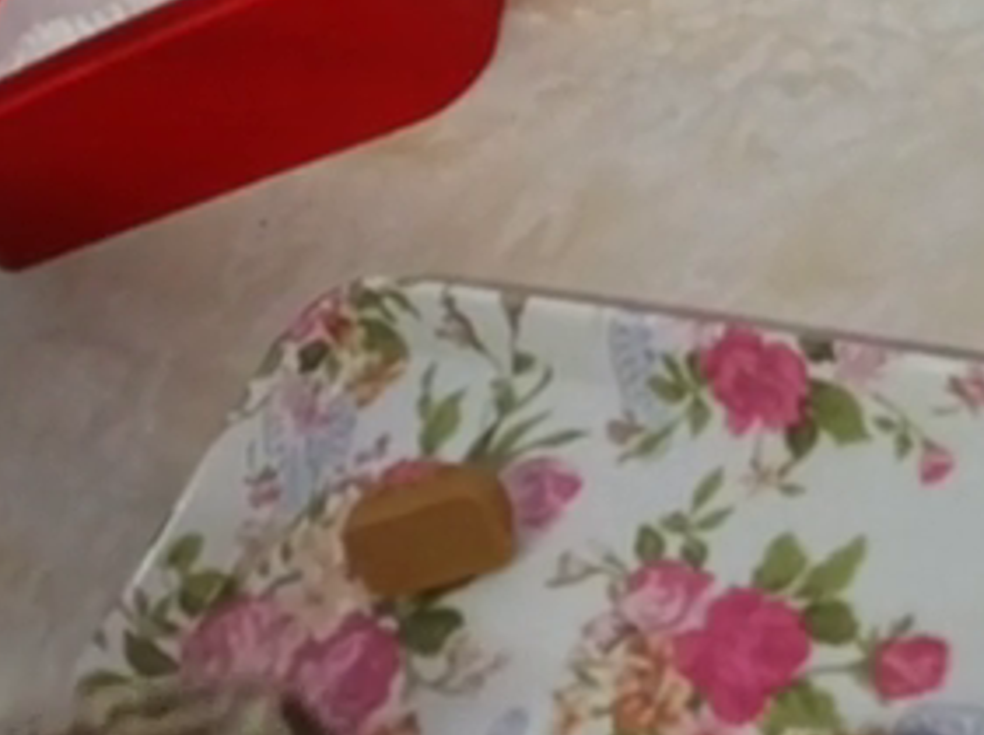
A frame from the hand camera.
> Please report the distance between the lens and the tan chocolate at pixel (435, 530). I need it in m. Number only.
0.33
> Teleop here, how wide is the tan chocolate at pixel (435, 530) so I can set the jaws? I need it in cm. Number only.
2
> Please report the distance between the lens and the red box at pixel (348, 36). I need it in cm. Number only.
43
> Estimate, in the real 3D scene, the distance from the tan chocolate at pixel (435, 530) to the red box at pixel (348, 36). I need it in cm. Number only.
15
